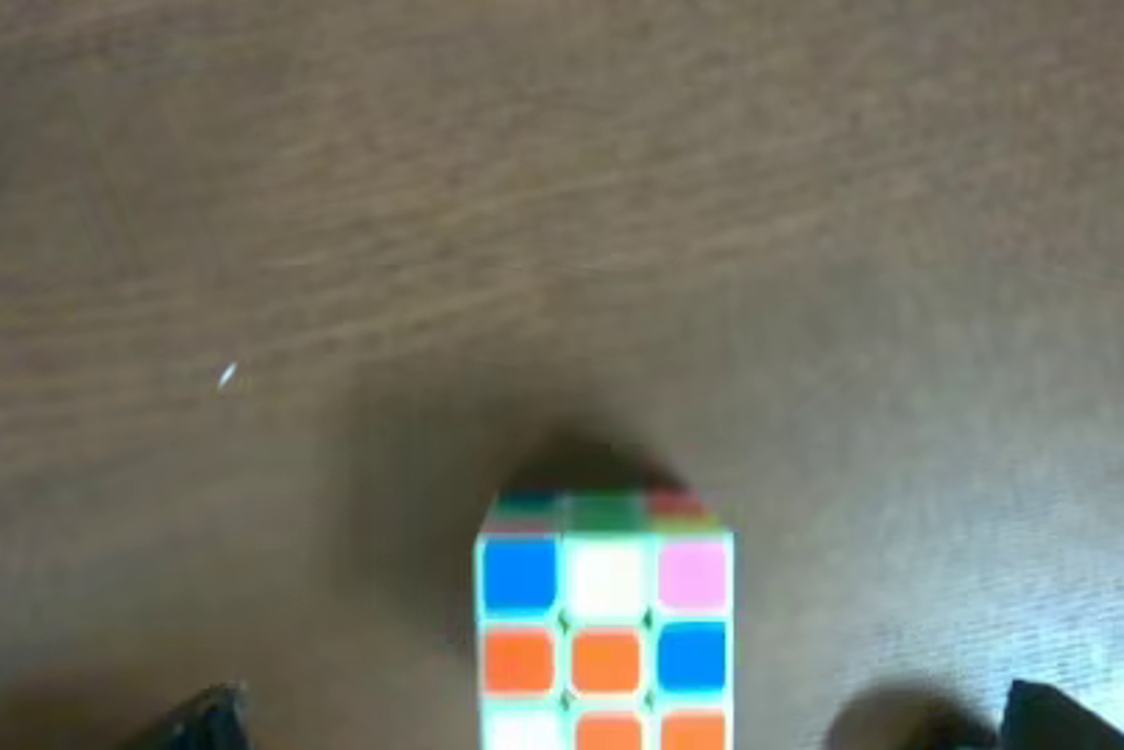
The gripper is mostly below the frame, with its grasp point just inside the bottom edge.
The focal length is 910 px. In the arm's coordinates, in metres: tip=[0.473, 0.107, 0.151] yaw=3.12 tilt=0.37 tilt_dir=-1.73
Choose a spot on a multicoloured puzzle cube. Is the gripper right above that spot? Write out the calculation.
Multicoloured puzzle cube: at (601, 564)
Where the gripper would land: (580, 537)
Error right in the image ≈ 0.004 m
Error up in the image ≈ -0.006 m
Image right, in the arm's axes = (cos(yaw), sin(yaw)) = (cos(3.12), sin(3.12)) = (-1.000, 0.022)
Image up, in the arm's axes = (-sin(yaw), cos(yaw)) = (-0.022, -1.000)
Move = error right * image right + error up * image up = 0.004 * (-1.000, 0.022) + (-0.006) * (-0.022, -1.000) = (-0.004, 0.006) m
Goal = tip + move = (0.473, 0.107) + (-0.004, 0.006) = (0.469, 0.113) m
Length of the move = sqrt((-0.004)^2 + 0.006^2) = 0.007 m
Lined up (within 0.02 m)? 0.007 < 0.02, so yes
